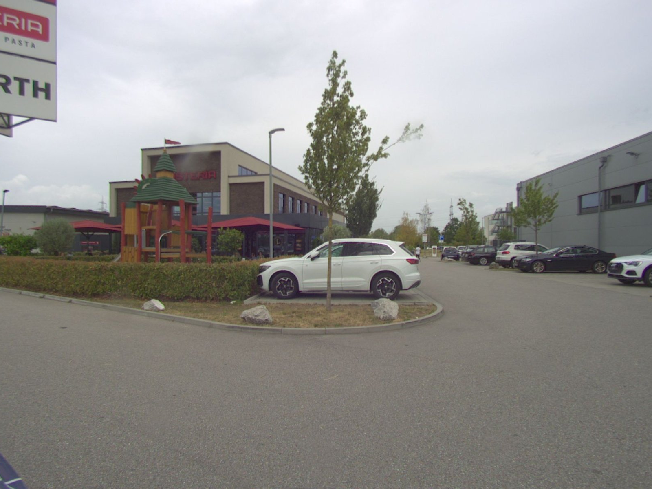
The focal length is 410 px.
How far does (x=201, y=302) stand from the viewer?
1102cm

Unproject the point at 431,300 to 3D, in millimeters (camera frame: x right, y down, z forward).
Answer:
(2963, 1527, 11650)

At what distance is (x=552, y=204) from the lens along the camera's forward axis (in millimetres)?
24417

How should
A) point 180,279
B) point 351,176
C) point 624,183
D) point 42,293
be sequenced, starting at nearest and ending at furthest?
1. point 351,176
2. point 180,279
3. point 42,293
4. point 624,183

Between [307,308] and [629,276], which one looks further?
[629,276]

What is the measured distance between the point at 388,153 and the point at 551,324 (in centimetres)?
466

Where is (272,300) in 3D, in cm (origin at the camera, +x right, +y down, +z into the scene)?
(-156, 155, 1160)

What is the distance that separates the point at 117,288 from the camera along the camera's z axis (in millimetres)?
11281

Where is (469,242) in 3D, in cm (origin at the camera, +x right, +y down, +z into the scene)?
(2775, -39, 8099)

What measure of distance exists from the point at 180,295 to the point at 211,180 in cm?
2250

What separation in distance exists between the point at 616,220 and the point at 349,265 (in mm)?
19293

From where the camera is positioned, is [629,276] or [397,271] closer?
[397,271]

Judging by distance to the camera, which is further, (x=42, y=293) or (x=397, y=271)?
(x=42, y=293)

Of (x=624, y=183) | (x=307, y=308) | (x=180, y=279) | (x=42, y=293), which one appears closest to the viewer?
(x=307, y=308)

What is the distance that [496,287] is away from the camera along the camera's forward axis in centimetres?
1493

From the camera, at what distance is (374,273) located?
1126 centimetres

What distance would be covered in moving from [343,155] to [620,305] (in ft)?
24.7

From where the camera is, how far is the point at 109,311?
9457 mm

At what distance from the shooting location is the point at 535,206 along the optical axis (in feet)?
80.0

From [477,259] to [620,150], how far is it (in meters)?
11.4

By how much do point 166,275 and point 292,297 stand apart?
370 centimetres

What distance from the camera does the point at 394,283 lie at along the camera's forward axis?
1124cm

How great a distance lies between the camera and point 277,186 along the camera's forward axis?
32.0 meters
